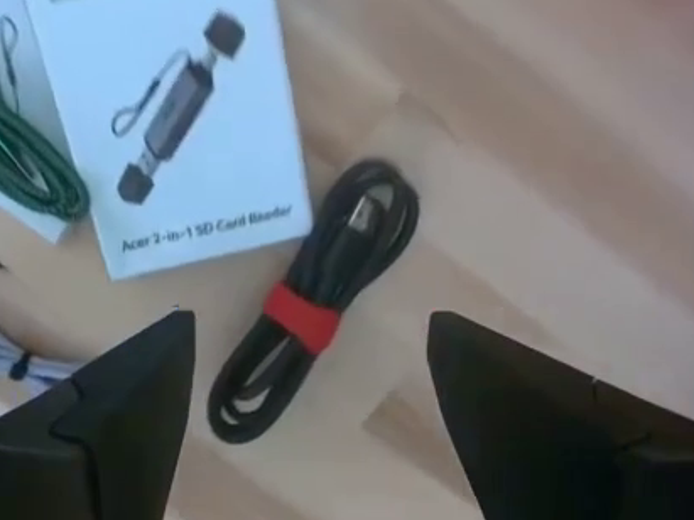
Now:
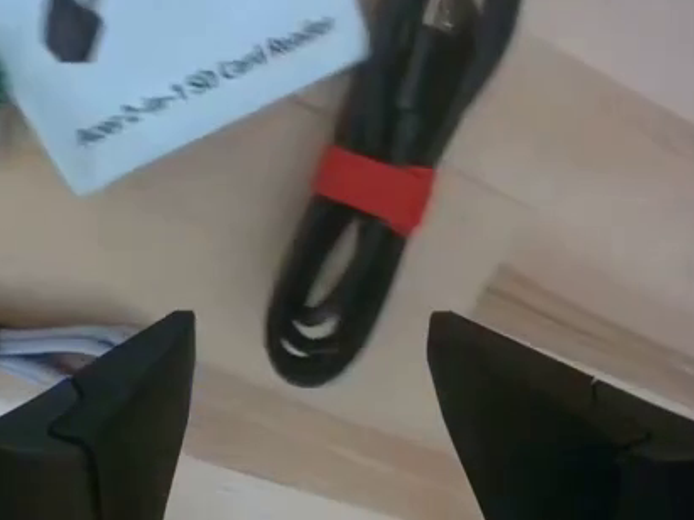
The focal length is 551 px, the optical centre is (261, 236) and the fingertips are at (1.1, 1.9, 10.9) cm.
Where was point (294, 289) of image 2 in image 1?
[237, 373]
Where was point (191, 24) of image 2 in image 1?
[205, 195]
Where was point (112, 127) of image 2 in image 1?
[143, 243]
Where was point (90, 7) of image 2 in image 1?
[149, 176]
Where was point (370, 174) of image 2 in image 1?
[299, 307]
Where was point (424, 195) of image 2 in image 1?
[332, 329]
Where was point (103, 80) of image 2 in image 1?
[147, 216]
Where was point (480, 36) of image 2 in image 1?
[382, 237]
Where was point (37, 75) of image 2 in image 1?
[109, 206]
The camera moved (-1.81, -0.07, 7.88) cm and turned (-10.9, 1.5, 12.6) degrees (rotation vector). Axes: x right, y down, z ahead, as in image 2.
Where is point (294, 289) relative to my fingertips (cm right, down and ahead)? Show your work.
Match in image 1: (237, 373)
Lens distortion: small
Without the rotation = (237, 373) rotated by (10.9, -1.5, -12.6) degrees = (242, 270)
Parallax in x = 242 - 294 = -52 px
Pixels from centre = 242 - 261 = -19 px
Depth = (focal length * move right - pixels from centre * move ahead) / parallax = (551 * (-1.81) - (-19) * 7.88) / (-52) = (-997.31 - (-149.72)) / (-52) = -847.59 / (-52) = 16.3 cm
Right of the camera = (x - centre x) * depth / focal length = (294 - 261) * 16.3 / 551 = 1.0 cm
Down from the camera = (y - centre y) * depth / focal length = (289 - 236) * 16.3 / 551 = 1.6 cm
Offset = (right, down, depth) - fingertips = (1.0, 1.6, 16.3) - (1.1, 1.9, 10.9) = (-0.1, -0.3, 5.4) cm
Between the fingers? no
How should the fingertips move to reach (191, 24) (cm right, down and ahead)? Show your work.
Match in image 1: (205, 195)
Lens distortion: small
Without the rotation = (205, 195) rotated by (10.9, -1.5, -12.6) degrees = (169, 103)
Parallax in y = 103 - 24 = 79 px
Pixels from centre = 103 - 236 = -133 px
Depth = (focal length * move down - pixels from centre * move ahead) / parallax = (551 * (-0.07) - (-133) * 7.88) / 79 = (-38.57 - (-1048.04)) / 79 = 1009.47 / 79 = 12.8 cm
Right of the camera = (x - centre x) * depth / focal length = (191 - 261) * 12.8 / 551 = -1.6 cm
Down from the camera = (y - centre y) * depth / focal length = (24 - 236) * 12.8 / 551 = -4.9 cm
Offset = (right, down, depth) - fingertips = (-1.6, -4.9, 12.8) - (1.1, 1.9, 10.9) = (-2.7, -6.8, 1.9) cm
Between the fingers? no
